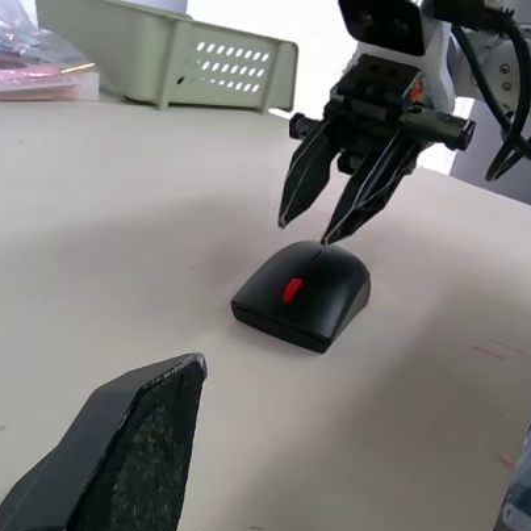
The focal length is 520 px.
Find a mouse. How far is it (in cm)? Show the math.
Position in the image: (302, 293)
Endpoints: (266, 262), (344, 329)
Size in the image = √((344 − 266)² + (329 − 262)²) = 103 px
Physical size ≈ 5.8 cm
Depth = focal length × physical size ÷ size in the image = 520 × 5.8 ÷ 103 = 29.3 cm
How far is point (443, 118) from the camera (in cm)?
25.9
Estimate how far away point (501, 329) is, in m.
0.347
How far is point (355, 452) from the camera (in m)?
0.204
